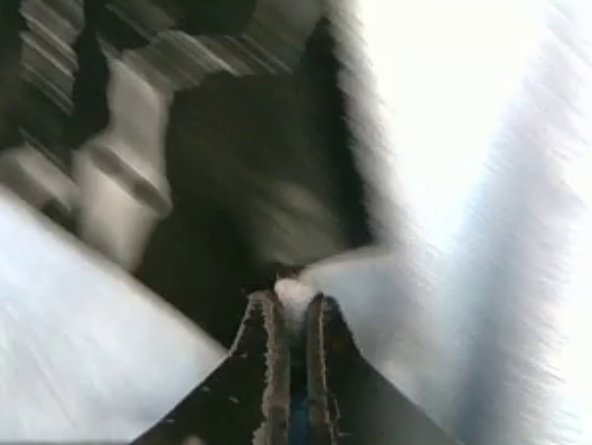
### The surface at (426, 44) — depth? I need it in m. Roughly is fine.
0.16

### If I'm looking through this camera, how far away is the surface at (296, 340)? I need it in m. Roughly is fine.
0.12

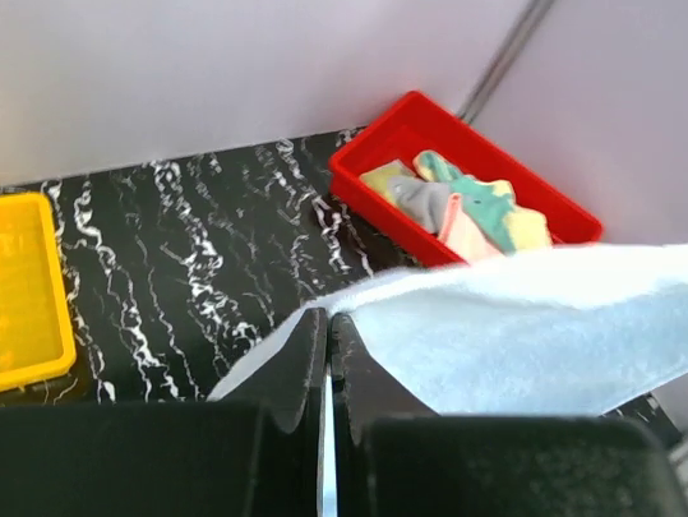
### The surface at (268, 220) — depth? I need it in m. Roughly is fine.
0.80

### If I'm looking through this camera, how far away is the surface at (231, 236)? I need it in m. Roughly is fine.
0.76

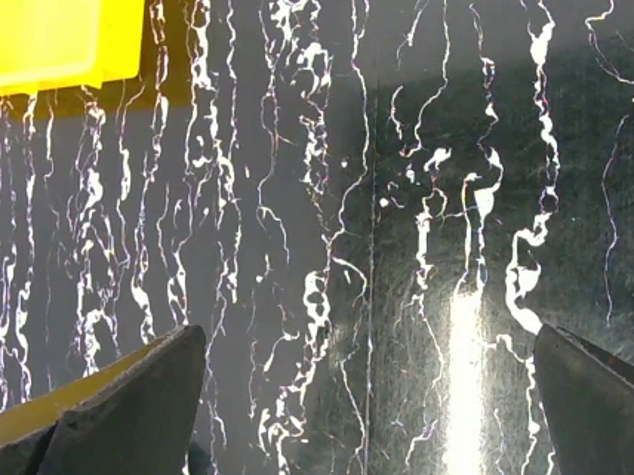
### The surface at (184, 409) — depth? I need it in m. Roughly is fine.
0.14

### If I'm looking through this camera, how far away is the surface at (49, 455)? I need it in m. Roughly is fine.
0.08

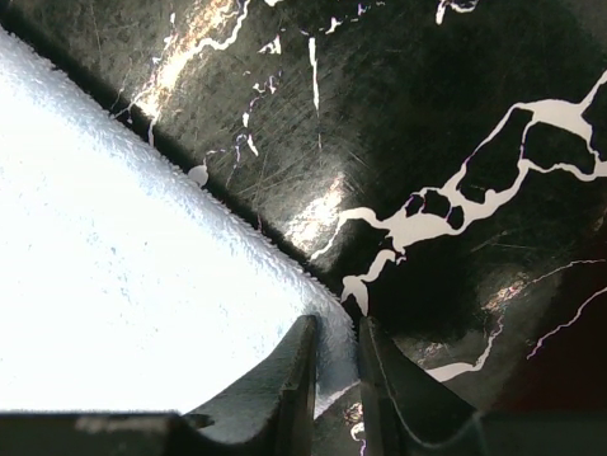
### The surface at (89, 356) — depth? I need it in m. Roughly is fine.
0.17

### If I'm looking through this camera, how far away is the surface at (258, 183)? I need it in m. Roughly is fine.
0.14

